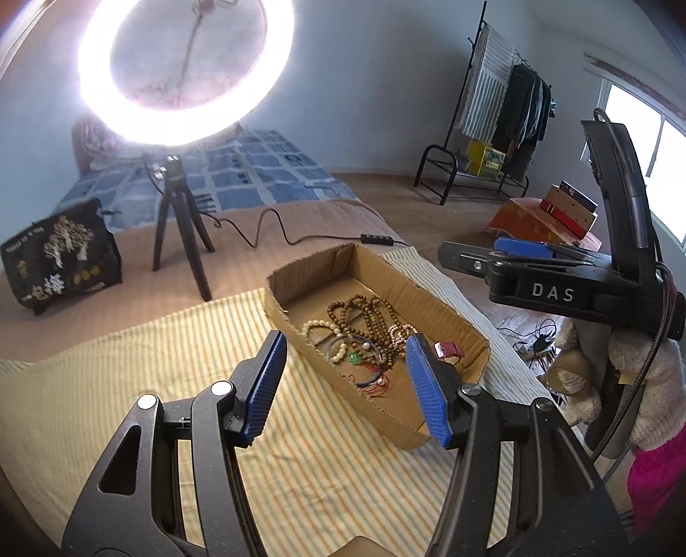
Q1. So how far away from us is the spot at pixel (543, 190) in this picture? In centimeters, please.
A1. 218.6

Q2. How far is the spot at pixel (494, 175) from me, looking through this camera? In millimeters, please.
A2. 1974

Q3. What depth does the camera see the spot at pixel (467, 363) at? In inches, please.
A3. 12.7

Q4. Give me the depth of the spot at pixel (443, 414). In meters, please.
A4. 0.071

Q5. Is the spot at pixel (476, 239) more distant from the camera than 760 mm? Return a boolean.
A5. True

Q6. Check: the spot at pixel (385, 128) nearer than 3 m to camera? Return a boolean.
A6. True

